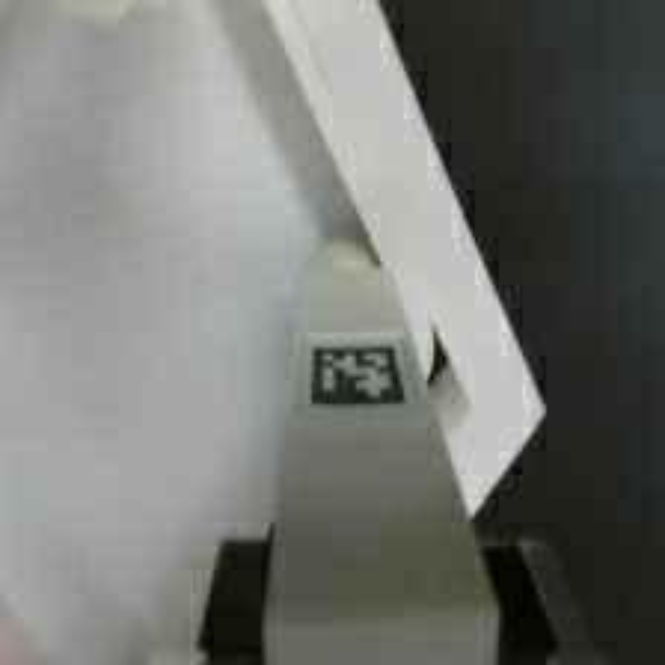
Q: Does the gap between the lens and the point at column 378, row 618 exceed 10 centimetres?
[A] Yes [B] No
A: [B]
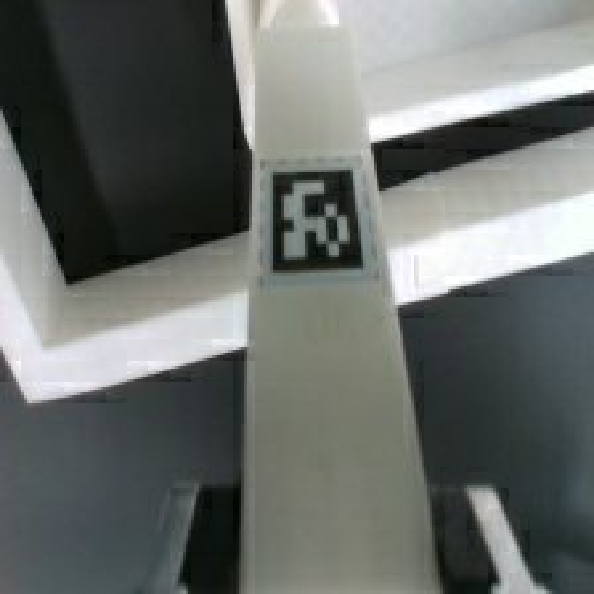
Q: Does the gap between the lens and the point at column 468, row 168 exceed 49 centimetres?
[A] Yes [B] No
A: [B]
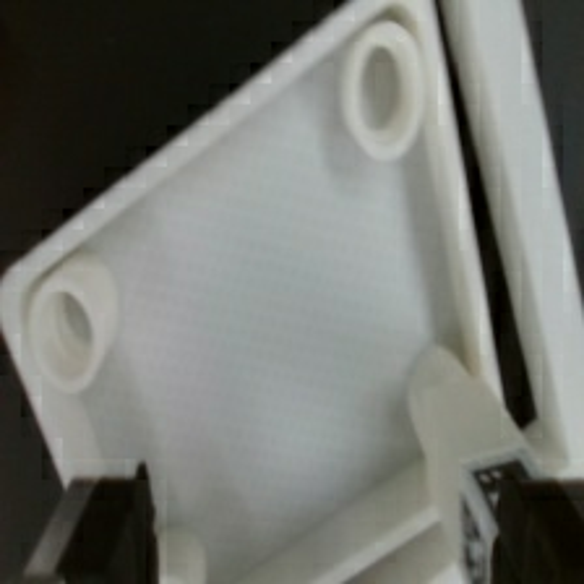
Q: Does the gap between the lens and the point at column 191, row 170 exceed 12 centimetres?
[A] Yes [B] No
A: [A]
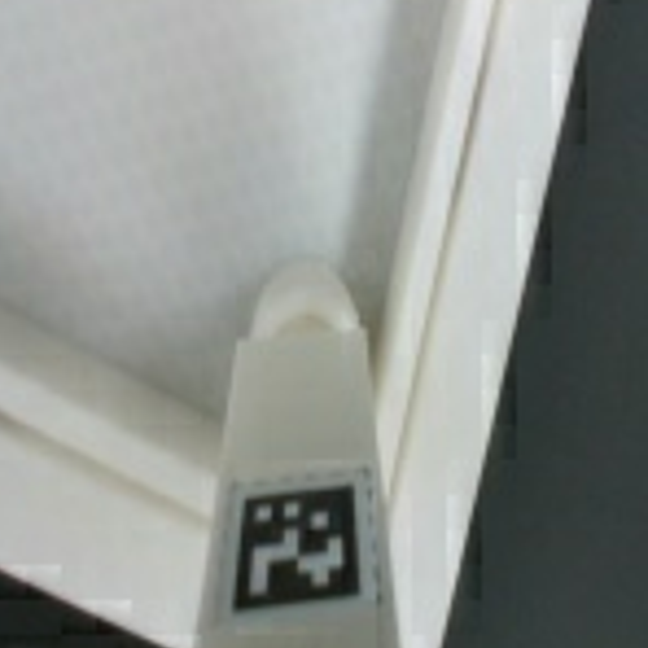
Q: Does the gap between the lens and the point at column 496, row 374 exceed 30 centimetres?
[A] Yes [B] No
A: [B]
